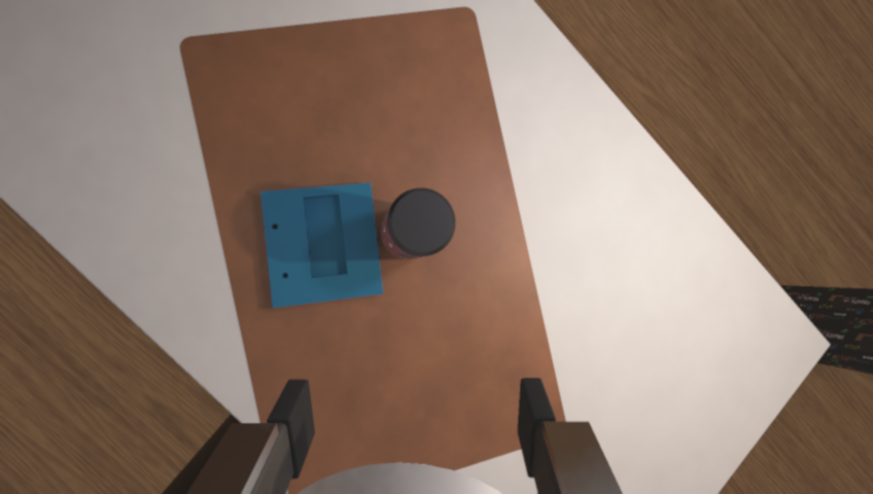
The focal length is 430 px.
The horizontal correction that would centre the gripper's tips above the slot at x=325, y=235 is 0.11 m.
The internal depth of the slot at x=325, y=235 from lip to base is 0.01 m.
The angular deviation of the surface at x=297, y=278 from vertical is 90°.
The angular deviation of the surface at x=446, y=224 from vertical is 89°.
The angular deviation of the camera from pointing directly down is 11°.
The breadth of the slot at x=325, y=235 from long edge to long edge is 0.04 m.
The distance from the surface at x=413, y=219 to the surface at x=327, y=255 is 0.15 m.
